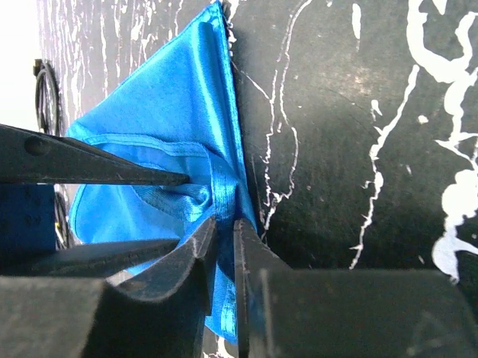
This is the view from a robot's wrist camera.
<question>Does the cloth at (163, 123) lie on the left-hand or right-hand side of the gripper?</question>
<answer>left</answer>
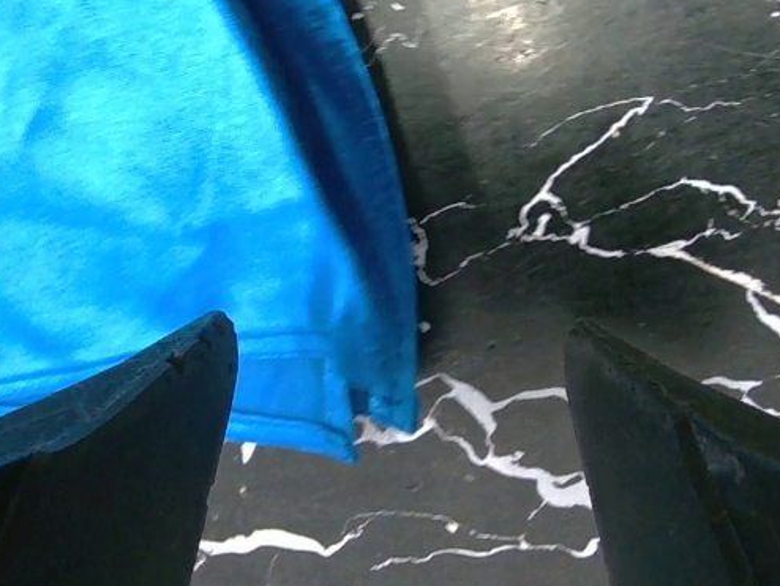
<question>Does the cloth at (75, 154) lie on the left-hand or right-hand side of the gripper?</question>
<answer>left</answer>
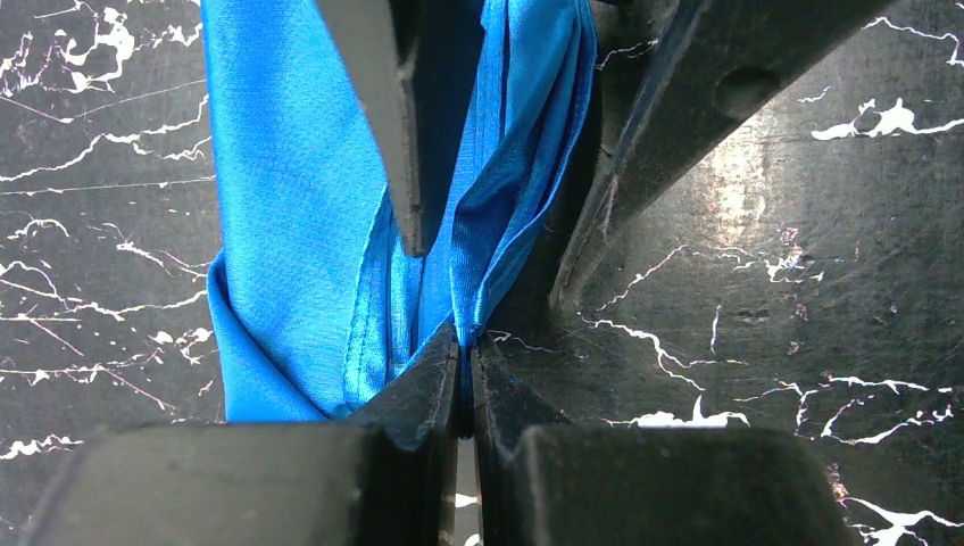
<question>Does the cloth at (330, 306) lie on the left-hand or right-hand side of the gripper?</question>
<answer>left</answer>
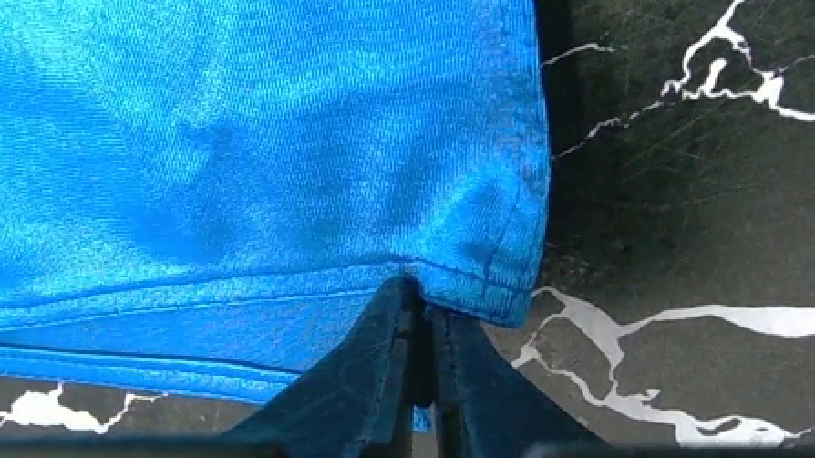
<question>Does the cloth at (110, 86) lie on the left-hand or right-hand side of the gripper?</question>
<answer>left</answer>
